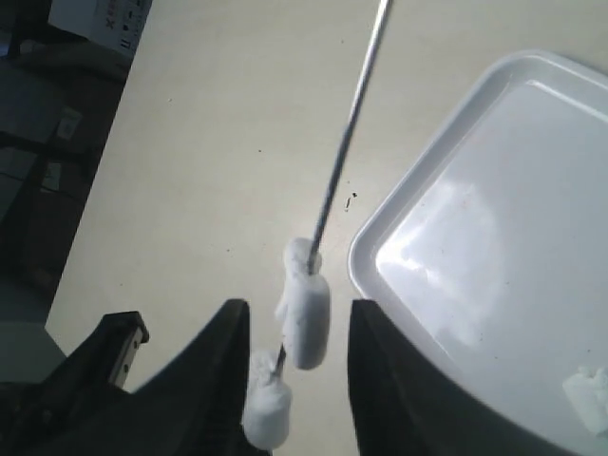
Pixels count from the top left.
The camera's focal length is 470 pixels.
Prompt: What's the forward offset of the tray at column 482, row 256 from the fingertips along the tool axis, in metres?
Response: 0.152 m

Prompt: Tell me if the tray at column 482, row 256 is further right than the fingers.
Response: yes

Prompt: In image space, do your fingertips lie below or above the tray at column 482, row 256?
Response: below

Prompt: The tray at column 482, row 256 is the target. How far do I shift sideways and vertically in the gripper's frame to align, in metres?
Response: 0.110 m right, 0.054 m down

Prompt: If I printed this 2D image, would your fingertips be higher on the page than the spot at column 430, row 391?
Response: yes

